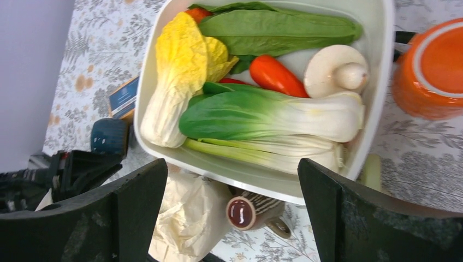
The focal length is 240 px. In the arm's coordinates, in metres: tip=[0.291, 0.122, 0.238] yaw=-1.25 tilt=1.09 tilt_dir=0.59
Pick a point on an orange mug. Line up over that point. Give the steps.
Orange mug: at (426, 90)
Spot straight below the gripper: (305, 165)
Offset right in the picture: about 0.133 m
Offset up in the picture: about 0.067 m
Picture right, in the arm's axes = (cos(yaw), sin(yaw)) = (cos(-1.25), sin(-1.25)) = (0.315, -0.949)
Picture up, in the arm's axes = (-sin(yaw), cos(yaw)) = (0.949, 0.315)
Move = offset right * picture right + offset up * picture up = 0.133 * (0.315, -0.949) + 0.067 * (0.949, 0.315) = (0.105, -0.105) m
Target = tip + move = (0.291, 0.122) + (0.105, -0.105) = (0.396, 0.017) m
Length of the move = sqrt(0.105^2 + (-0.105)^2) = 0.148 m
Lined up before the move (within 0.02 m)? 0.148 >= 0.02, so no
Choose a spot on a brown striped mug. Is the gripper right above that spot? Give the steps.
Brown striped mug: at (254, 210)
Spot straight below the gripper: (305, 165)
Offset right in the picture: about -0.046 m
Offset up in the picture: about -0.054 m
Picture right, in the arm's axes = (cos(yaw), sin(yaw)) = (cos(-1.25), sin(-1.25)) = (0.315, -0.949)
Picture up, in the arm's axes = (-sin(yaw), cos(yaw)) = (0.949, 0.315)
Move = offset right * picture right + offset up * picture up = -0.046 * (0.315, -0.949) + (-0.054) * (0.949, 0.315) = (-0.066, 0.027) m
Target = tip + move = (0.291, 0.122) + (-0.066, 0.027) = (0.225, 0.149) m
Length of the move = sqrt((-0.066)^2 + 0.027^2) = 0.071 m
Lined up (within 0.02 m)? 0.071 >= 0.02, so no
